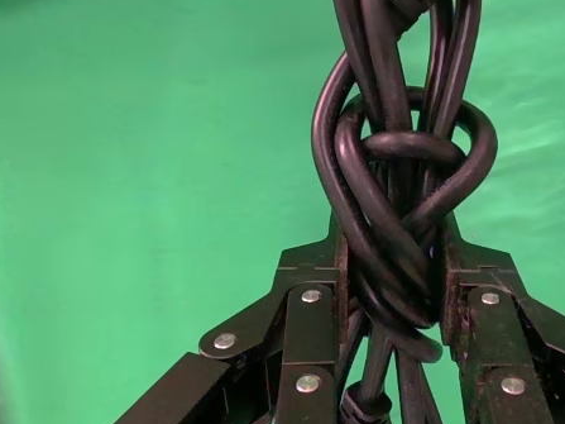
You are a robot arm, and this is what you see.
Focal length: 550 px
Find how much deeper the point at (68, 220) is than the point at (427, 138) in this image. 26.3 cm
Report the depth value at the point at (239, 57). 34.8 cm
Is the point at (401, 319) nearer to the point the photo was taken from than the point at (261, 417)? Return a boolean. false
